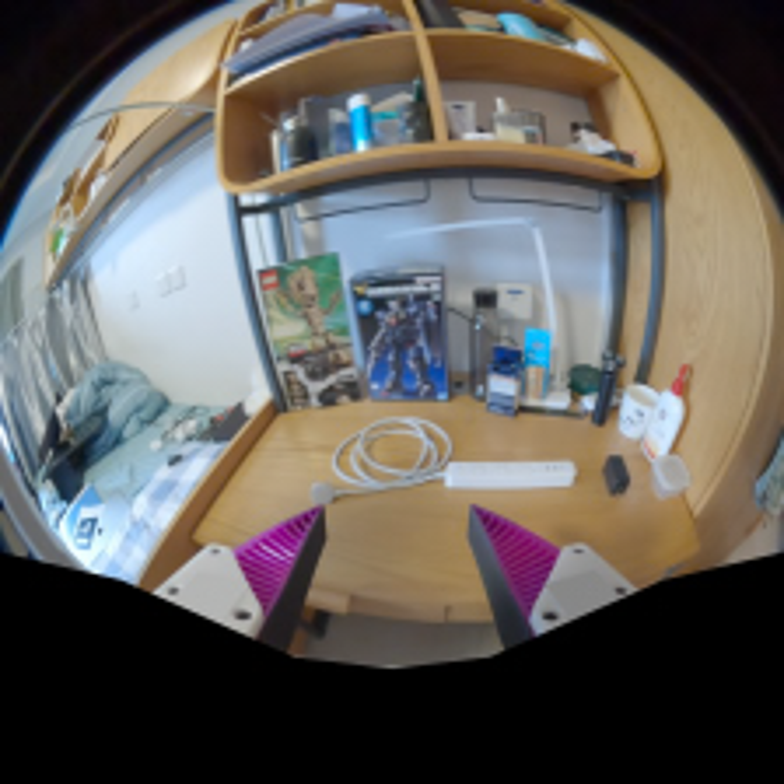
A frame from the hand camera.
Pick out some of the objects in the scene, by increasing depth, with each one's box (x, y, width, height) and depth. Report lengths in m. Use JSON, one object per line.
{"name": "black small box", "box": [602, 455, 28, 39], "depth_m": 0.407}
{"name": "white cup", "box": [620, 385, 38, 56], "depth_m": 0.456}
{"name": "white power strip", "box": [444, 462, 134, 28], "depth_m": 0.479}
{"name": "black cylindrical bottle", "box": [592, 350, 34, 77], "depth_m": 0.482}
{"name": "blue small box", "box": [525, 329, 25, 70], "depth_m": 0.571}
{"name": "blue small box", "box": [486, 346, 36, 70], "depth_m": 0.588}
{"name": "blue robot model box", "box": [350, 266, 98, 133], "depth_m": 0.619}

